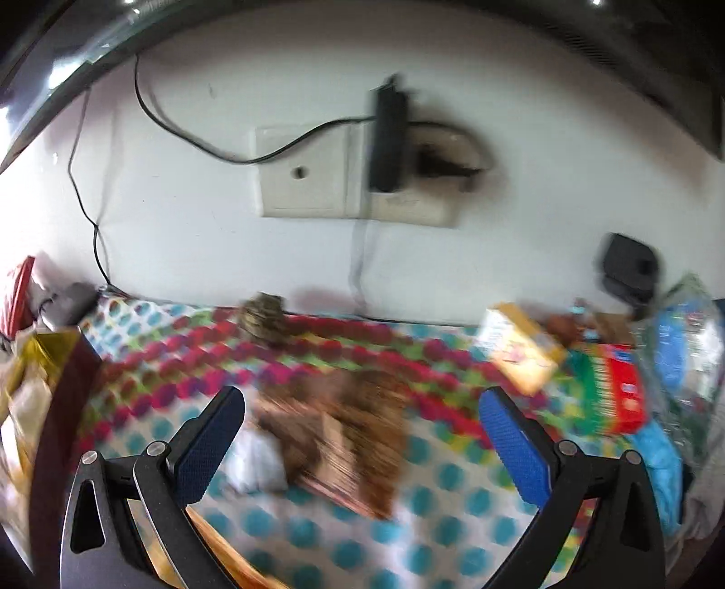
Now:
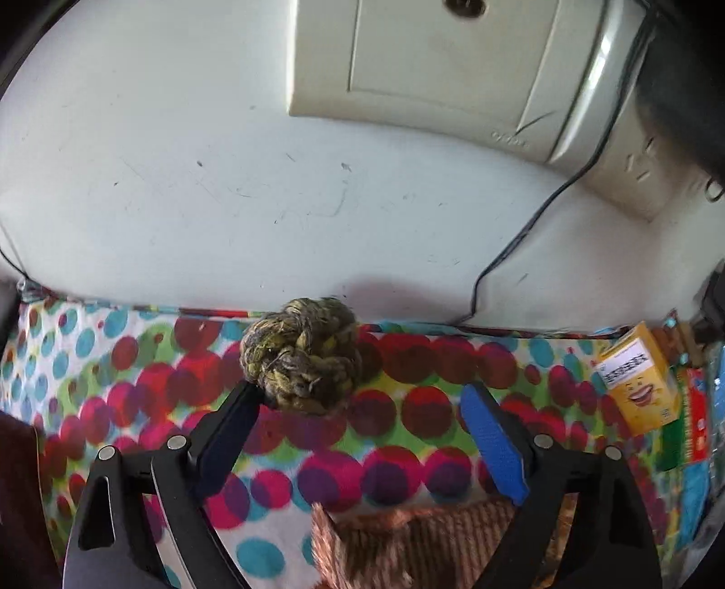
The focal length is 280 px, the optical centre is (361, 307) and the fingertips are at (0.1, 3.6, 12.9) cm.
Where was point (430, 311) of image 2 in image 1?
[339, 304]
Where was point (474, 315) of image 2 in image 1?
[366, 307]
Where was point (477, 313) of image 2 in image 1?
[368, 306]
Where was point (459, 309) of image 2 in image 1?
[355, 303]
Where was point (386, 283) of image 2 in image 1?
[312, 288]
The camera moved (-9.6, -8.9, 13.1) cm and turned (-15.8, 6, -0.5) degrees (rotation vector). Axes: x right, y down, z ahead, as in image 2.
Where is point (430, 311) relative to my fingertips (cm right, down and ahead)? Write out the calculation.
Same point in image 1: (339, 304)
Lens distortion: small
Corrected for the turn = (339, 304) rotated by (15.8, -6, 0.5) degrees = (308, 223)
Parallax in x = 308 - 430 = -122 px
Pixels from centre = 308 - 361 = -53 px
Depth = (focal length * move right - pixels from centre * move ahead) / parallax = (280 * (-9.6) - (-53) * 13.1) / (-122) = (-2688 - (-694.3)) / (-122) = -1993.7 / (-122) = 16.3 cm
Right of the camera = (x - centre x) * depth / focal length = (430 - 361) * 16.3 / 280 = 4.0 cm
Down from the camera = (y - centre y) * depth / focal length = (311 - 307) * 16.3 / 280 = 0.2 cm
Offset = (right, down, depth) - fingertips = (4.0, 0.2, 16.3) - (0.1, 3.6, 12.9) = (3.9, -3.4, 3.4) cm
Between the fingers? no
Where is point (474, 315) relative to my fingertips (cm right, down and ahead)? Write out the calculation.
Same point in image 1: (366, 307)
Lens distortion: small
Corrected for the turn = (366, 307) rotated by (15.8, -6, 0.5) degrees = (336, 227)
Parallax in x = 336 - 474 = -138 px
Pixels from centre = 336 - 361 = -25 px
Depth = (focal length * move right - pixels from centre * move ahead) / parallax = (280 * (-9.6) - (-25) * 13.1) / (-138) = (-2688 - (-327.5)) / (-138) = -2360.5 / (-138) = 17.1 cm
Right of the camera ~ 7.3 cm
Down from the camera ~ 0.5 cm
Offset = (right, down, depth) - fingertips = (7.3, 0.5, 17.1) - (0.1, 3.6, 12.9) = (7.2, -3.1, 4.2) cm
Between the fingers? no
